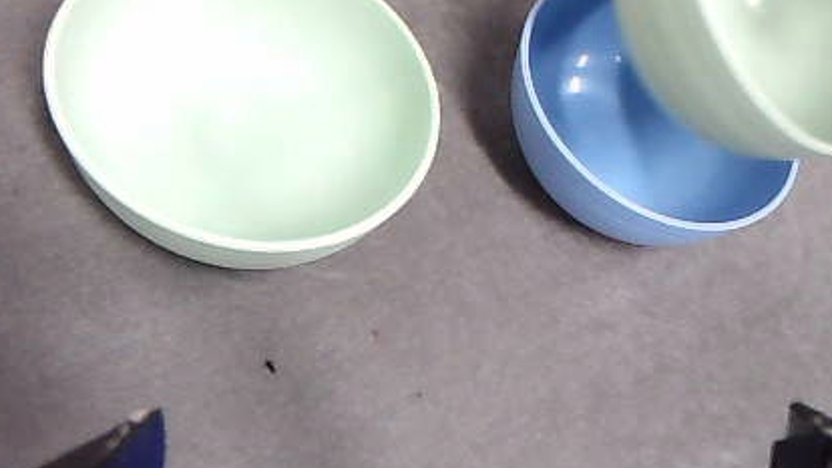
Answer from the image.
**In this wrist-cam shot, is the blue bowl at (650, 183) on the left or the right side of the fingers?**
right

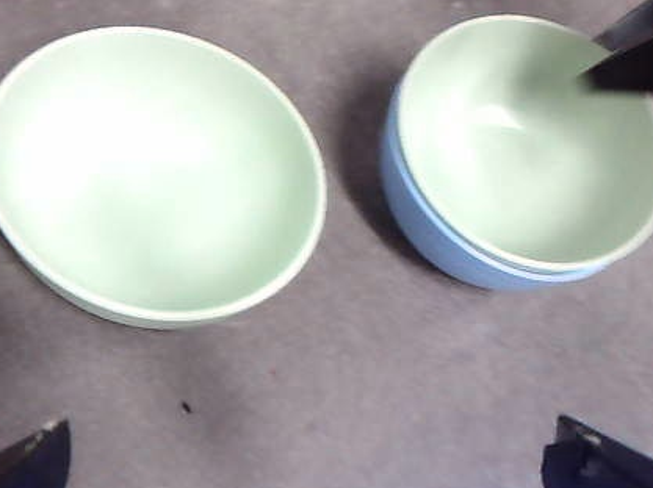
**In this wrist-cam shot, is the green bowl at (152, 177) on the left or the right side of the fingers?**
left

